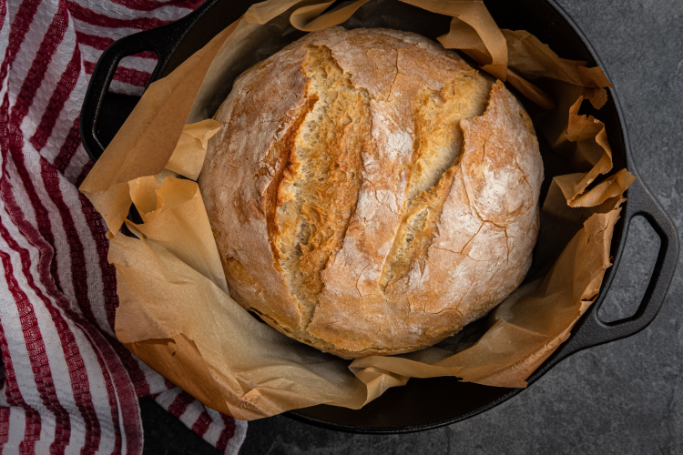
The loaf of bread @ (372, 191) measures 20.5 cm across.
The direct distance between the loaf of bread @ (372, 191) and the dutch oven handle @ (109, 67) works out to 18.0 cm.
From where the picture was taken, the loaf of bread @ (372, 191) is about 38.5 cm away.
